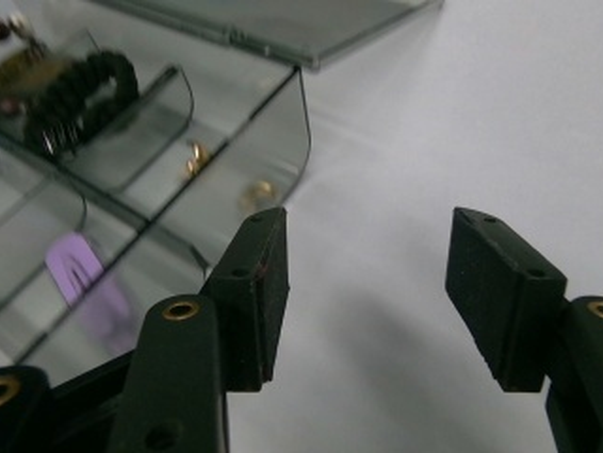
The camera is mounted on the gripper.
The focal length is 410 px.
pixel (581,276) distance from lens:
12.4 cm
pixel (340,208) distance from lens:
15.1 cm
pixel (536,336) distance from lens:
6.9 cm
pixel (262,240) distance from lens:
8.5 cm
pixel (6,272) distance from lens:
14.3 cm
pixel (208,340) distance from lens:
6.2 cm
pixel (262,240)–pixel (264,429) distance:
6.2 cm
